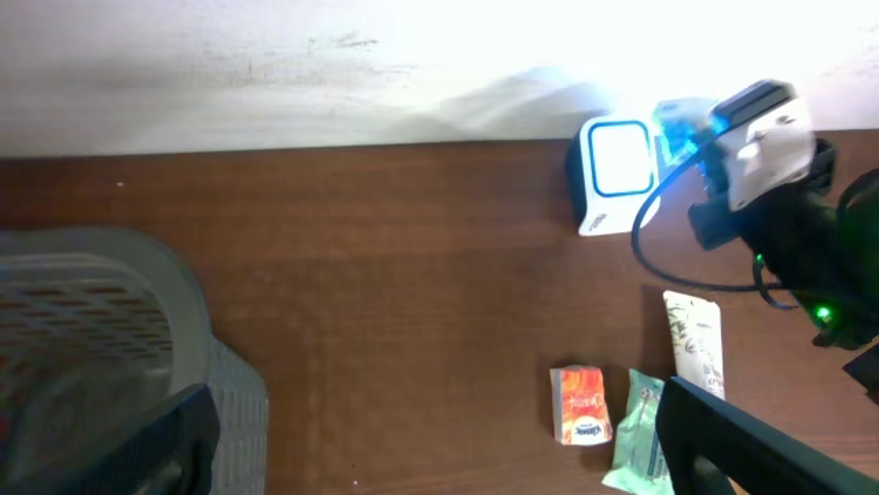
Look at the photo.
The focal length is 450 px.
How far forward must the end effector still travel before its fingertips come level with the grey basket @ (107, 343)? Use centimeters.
23.9 cm.
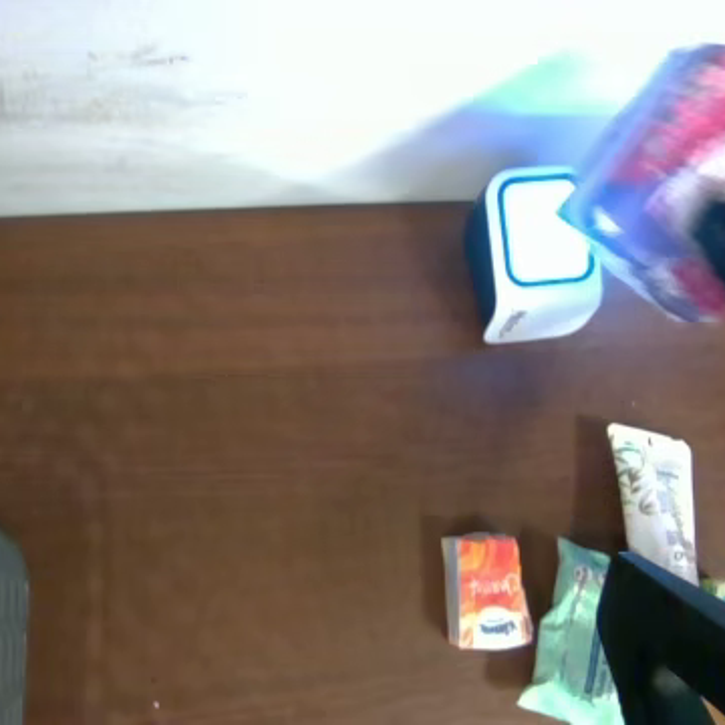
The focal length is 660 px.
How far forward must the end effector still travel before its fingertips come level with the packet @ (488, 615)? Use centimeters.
26.3 cm.
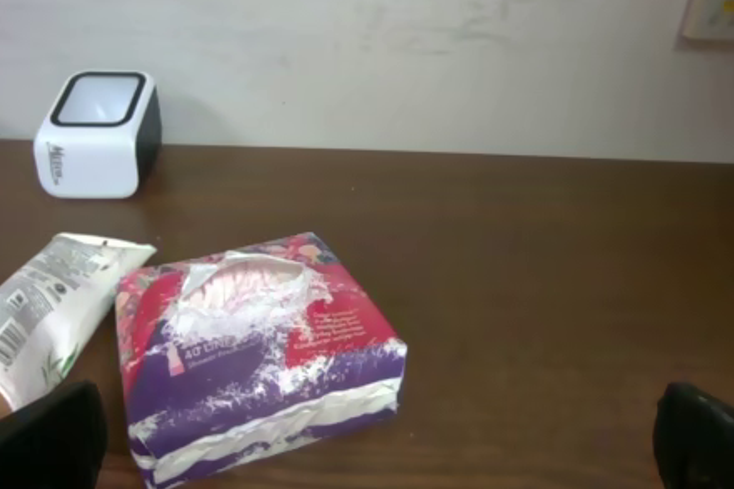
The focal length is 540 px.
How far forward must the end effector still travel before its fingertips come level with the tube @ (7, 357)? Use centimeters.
13.5 cm.
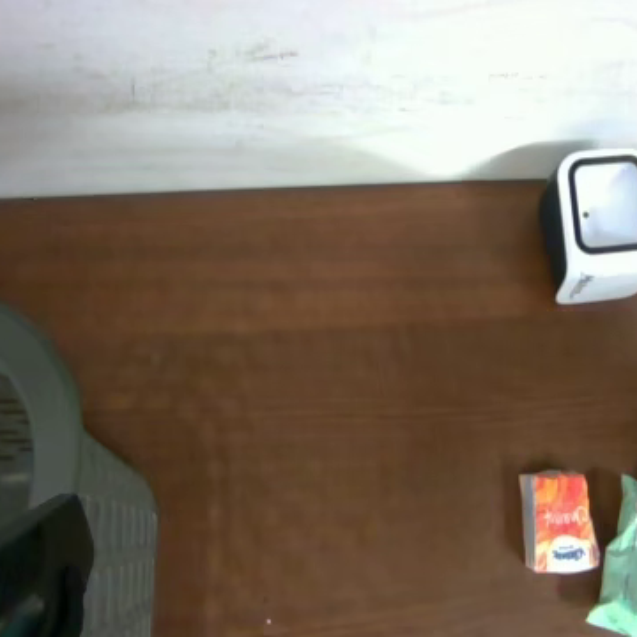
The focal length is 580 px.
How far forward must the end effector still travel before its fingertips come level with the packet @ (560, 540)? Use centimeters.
26.4 cm.
